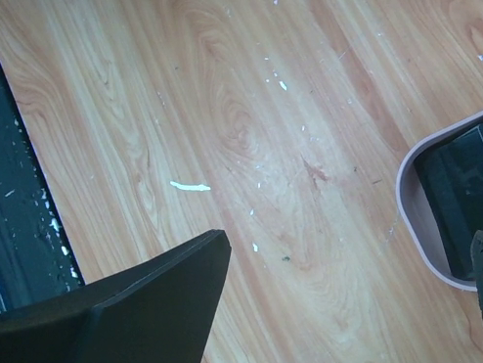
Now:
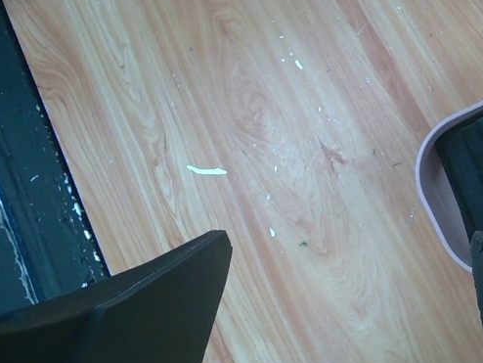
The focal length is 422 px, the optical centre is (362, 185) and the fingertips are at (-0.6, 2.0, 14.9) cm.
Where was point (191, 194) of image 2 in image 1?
[174, 210]
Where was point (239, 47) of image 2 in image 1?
[224, 67]
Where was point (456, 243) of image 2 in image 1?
[434, 256]
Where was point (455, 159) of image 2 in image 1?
[432, 177]
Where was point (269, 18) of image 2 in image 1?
[254, 40]
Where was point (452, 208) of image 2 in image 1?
[430, 223]
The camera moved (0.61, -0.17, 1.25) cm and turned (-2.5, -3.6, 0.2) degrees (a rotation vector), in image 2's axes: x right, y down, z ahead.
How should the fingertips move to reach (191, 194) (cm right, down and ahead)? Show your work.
Same point in image 1: (174, 210)
Lens distortion: small
With the camera's turn undone = (174, 210) rotated by (2.5, 3.6, -0.2) degrees = (205, 192)
Shift in x = 205 − 191 = 14 px
Pixels from centre = 205 − 362 = -157 px
Depth = (focal length × move right − pixels from centre × move ahead) / shift = (422 × 0.61 − (-157) × 1.25) / 14 = (257.42 − (-196.25)) / 14 = 453.67 / 14 = 32.4 cm
Right of the camera = (x − centre x) × depth / focal length = (191 − 362) × 32.4 / 422 = -13.1 cm
Down from the camera = (y − centre y) × depth / focal length = (194 − 185) × 32.4 / 422 = 0.7 cm
From the fingertips = (right, down, depth) − fingertips = (-13.1, 0.7, 32.4) − (-0.6, 2.0, 14.9) = (-12.5, -1.3, 17.5) cm
Between the fingers? no
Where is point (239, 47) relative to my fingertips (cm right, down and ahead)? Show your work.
Same point in image 1: (224, 67)
Lens distortion: small
With the camera's turn undone = (224, 67) rotated by (2.5, 3.6, -0.2) degrees = (251, 50)
Shift in x = 251 − 239 = 12 px
Pixels from centre = 251 − 362 = -111 px
Depth = (focal length × move right − pixels from centre × move ahead) / shift = (422 × 0.61 − (-111) × 1.25) / 12 = (257.42 − (-138.75)) / 12 = 396.17 / 12 = 33.0 cm
Right of the camera = (x − centre x) × depth / focal length = (239 − 362) × 33.0 / 422 = -9.6 cm
Down from the camera = (y − centre y) × depth / focal length = (47 − 185) × 33.0 / 422 = -10.8 cm
From the fingertips = (right, down, depth) − fingertips = (-9.6, -10.8, 33.0) − (-0.6, 2.0, 14.9) = (-9.0, -12.8, 18.1) cm
Between the fingers? no
